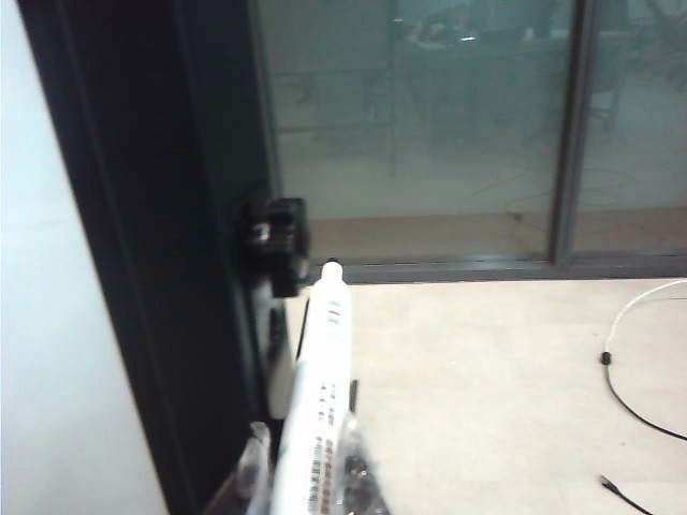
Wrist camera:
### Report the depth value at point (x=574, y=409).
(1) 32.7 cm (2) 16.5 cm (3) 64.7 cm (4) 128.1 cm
(4)

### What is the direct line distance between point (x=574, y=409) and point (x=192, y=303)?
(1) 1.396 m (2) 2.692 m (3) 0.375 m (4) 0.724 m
(1)

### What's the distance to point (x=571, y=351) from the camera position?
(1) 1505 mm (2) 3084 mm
(1)

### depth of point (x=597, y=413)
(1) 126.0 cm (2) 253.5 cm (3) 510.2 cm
(1)

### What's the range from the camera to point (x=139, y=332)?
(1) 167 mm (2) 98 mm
(2)

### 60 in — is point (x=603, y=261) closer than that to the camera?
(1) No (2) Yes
(1)

